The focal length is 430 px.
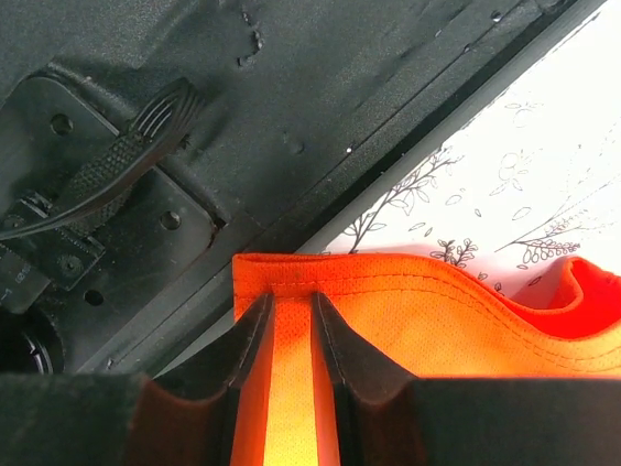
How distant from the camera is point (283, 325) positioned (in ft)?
0.481

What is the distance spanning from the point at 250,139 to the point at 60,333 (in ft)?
0.320

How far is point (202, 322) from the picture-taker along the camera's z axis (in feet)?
0.514

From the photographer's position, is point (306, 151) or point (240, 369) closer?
point (240, 369)

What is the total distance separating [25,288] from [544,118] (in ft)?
0.576

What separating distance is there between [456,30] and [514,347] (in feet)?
0.322

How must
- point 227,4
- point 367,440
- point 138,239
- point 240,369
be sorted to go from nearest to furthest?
point 367,440
point 240,369
point 227,4
point 138,239

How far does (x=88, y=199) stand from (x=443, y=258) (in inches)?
4.61

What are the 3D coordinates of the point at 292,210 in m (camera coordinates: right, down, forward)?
(-0.006, -0.007, 0.143)

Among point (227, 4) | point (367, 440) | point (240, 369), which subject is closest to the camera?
point (367, 440)

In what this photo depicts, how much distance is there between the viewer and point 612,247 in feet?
0.490

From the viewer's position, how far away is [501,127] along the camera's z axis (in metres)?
0.132

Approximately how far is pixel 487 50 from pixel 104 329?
0.154 metres

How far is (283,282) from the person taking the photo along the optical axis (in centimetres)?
14.2

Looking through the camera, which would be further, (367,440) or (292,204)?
(292,204)

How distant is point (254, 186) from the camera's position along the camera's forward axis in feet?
0.454

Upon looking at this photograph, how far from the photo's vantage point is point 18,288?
0.142 metres

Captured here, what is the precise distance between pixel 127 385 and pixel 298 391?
0.133m

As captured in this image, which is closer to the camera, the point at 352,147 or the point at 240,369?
the point at 240,369

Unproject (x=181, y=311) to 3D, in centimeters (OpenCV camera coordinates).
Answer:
(-4.7, 2.9, 15.5)

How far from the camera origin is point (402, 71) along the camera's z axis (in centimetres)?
12.7

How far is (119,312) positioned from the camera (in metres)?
0.149

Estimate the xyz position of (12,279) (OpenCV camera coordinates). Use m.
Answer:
(-0.101, 0.016, 0.141)
